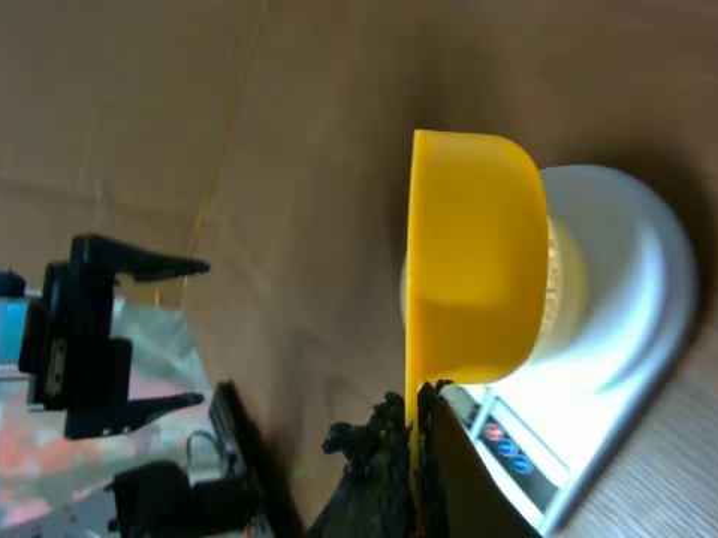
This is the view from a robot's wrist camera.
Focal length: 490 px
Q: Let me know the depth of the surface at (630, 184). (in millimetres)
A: About 256 millimetres
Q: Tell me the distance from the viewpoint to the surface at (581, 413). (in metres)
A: About 0.269 metres
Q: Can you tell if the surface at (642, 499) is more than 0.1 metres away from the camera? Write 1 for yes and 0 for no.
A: 1
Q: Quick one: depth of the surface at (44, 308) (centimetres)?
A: About 32.9 centimetres
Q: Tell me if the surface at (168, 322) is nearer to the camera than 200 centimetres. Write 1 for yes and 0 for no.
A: 1
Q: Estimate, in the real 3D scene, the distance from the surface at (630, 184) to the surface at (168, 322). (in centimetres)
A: About 101.7 centimetres
